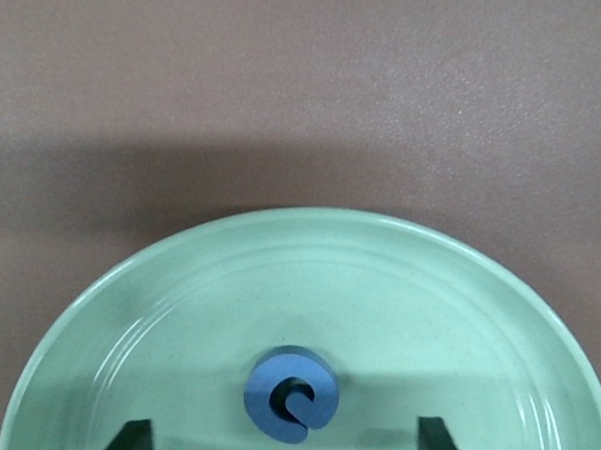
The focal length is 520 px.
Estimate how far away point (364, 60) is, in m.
0.163
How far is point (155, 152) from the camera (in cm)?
16.7
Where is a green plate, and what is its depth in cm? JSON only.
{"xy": [427, 330], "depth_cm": 17.3}
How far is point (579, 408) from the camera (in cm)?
16.3
